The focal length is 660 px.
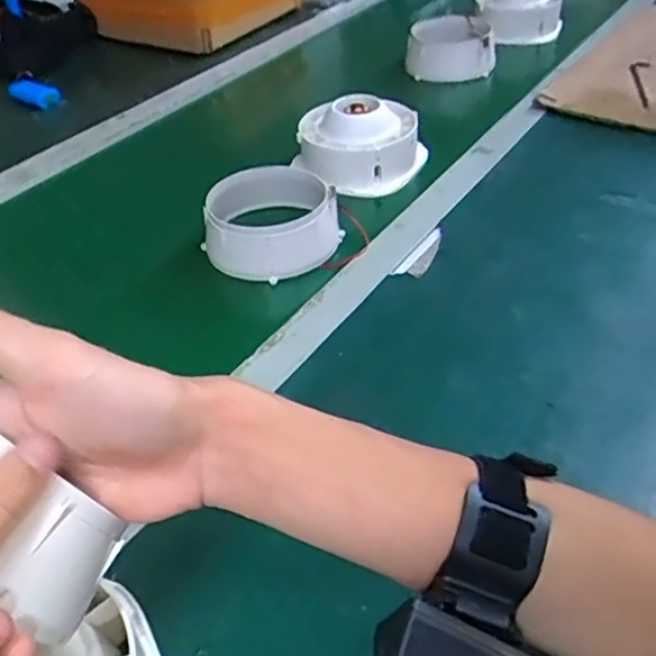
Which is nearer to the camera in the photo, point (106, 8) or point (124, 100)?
point (124, 100)

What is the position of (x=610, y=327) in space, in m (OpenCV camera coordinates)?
(0.214, 0.000, 0.503)

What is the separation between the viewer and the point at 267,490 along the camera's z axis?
273 mm

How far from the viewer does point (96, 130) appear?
32.09 inches

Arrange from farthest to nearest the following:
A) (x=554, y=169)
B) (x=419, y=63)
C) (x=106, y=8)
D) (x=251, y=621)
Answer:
(x=106, y=8) → (x=419, y=63) → (x=554, y=169) → (x=251, y=621)

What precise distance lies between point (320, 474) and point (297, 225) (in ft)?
1.115

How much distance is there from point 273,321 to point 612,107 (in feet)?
1.643

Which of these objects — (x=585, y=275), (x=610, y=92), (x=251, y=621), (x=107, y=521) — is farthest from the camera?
(x=610, y=92)

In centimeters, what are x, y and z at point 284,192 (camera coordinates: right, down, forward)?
(-4.2, -13.2, 64.6)

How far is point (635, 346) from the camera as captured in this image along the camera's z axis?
485mm

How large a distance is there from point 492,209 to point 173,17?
65.1 centimetres

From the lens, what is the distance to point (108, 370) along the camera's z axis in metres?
0.235

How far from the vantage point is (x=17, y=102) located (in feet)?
2.913

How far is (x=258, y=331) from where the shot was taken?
0.645m

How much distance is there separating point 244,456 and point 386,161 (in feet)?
1.562

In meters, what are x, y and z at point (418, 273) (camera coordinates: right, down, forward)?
(0.079, -0.047, 0.578)

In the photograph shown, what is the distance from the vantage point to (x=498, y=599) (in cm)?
27.0

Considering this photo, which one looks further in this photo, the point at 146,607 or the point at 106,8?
the point at 106,8

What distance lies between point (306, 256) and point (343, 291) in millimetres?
63

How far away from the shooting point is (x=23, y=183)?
0.743 m

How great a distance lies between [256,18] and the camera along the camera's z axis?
3.434 ft

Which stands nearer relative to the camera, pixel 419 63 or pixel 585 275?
pixel 585 275

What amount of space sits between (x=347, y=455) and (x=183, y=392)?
0.238 ft
